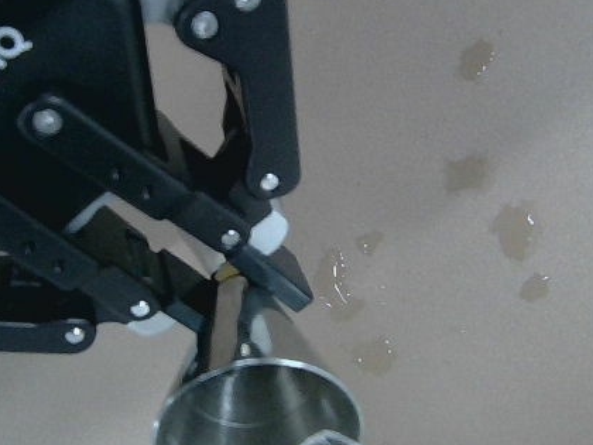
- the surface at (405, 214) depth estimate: 31.3 cm.
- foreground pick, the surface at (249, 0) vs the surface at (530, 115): The surface at (249, 0).
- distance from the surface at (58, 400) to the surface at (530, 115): 27.3 cm.
